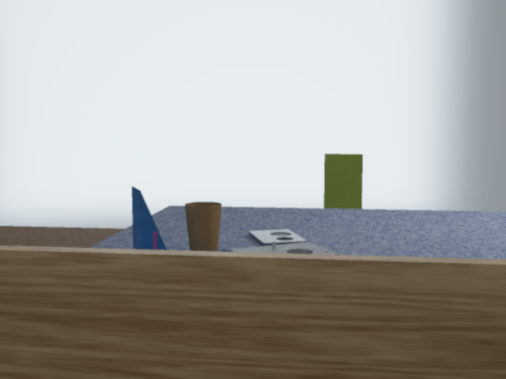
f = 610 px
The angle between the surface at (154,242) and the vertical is 0°.
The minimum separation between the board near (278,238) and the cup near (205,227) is 11.5 cm.
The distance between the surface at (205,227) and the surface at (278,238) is 22.8 cm.
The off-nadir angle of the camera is 83°.
